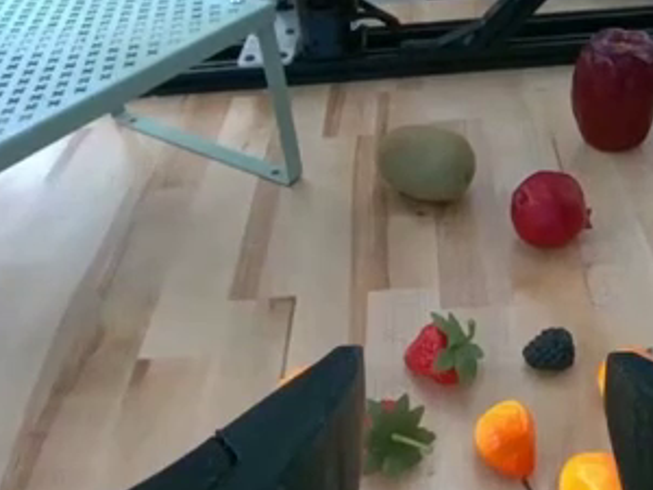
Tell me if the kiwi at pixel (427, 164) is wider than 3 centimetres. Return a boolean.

true

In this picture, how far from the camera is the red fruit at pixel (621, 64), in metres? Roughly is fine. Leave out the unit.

0.48

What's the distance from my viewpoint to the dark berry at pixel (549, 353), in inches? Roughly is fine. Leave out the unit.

14

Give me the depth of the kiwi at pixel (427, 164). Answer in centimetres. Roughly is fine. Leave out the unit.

47

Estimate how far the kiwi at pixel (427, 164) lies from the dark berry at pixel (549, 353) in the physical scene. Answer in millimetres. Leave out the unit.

165

